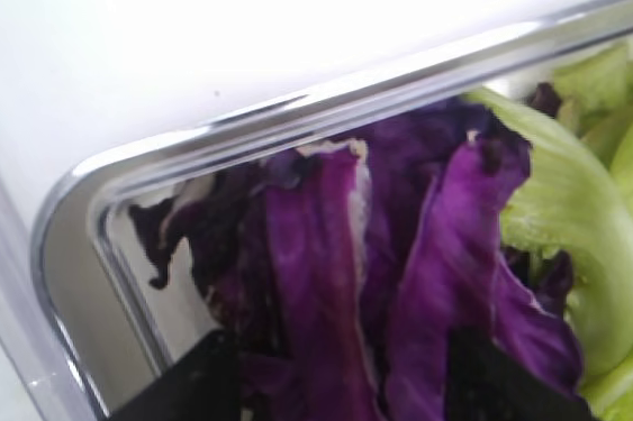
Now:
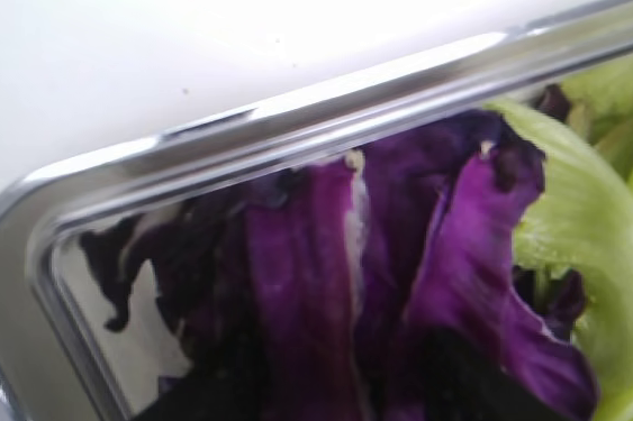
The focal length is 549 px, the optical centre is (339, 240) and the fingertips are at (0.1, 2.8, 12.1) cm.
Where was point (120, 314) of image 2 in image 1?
[162, 276]
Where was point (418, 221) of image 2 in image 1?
[416, 203]
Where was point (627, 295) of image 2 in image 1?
[611, 272]
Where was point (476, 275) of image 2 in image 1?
[465, 250]
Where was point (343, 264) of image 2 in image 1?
[347, 237]
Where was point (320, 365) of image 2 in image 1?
[329, 329]
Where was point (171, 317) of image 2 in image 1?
[202, 284]
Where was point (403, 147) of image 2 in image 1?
[403, 138]
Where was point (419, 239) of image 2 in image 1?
[416, 217]
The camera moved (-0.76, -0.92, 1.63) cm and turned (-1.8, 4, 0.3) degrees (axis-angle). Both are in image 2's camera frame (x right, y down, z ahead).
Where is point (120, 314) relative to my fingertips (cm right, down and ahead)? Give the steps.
In image 1: (162, 276)
Lens distortion: small
Without the rotation = (162, 276) rotated by (1.8, -4, -0.3) degrees = (119, 260)
Shift in y = 260 - 314 = -54 px
Pixels from centre = 260 - 240 = 20 px
Depth = (focal length × move down - pixels from centre × move ahead) / shift = (549 × (-0.92) - 20 × 1.63) / (-54) = (-505.08 - 32.6) / (-54) = -537.68 / (-54) = 10.0 cm
Right of the camera = (x - centre x) × depth / focal length = (120 - 339) × 10.0 / 549 = -4.0 cm
Down from the camera = (y - centre y) × depth / focal length = (314 - 240) × 10.0 / 549 = 1.3 cm
Offset = (right, down, depth) - fingertips = (-4.0, 1.3, 10.0) - (0.1, 2.8, 12.1) = (-4.1, -1.5, -2.1) cm
Would the fingertips close on that exact spot? no
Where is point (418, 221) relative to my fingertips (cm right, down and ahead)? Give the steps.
In image 1: (416, 203)
Lens distortion: small
Without the rotation = (416, 203) rotated by (1.8, -4, -0.3) degrees = (377, 186)
Shift in x = 377 - 418 = -41 px
Pixels from centre = 377 - 339 = 38 px
Depth = (focal length × move right - pixels from centre × move ahead) / shift = (549 × (-0.76) - 38 × 1.63) / (-41) = (-417.24 - 61.94) / (-41) = -479.18 / (-41) = 11.7 cm
Right of the camera = (x - centre x) × depth / focal length = (418 - 339) × 11.7 / 549 = 1.7 cm
Down from the camera = (y - centre y) × depth / focal length = (221 - 240) × 11.7 / 549 = -0.4 cm
Offset = (right, down, depth) - fingertips = (1.7, -0.4, 11.7) - (0.1, 2.8, 12.1) = (1.6, -3.2, -0.4) cm
Would the fingertips close on that exact spot? no
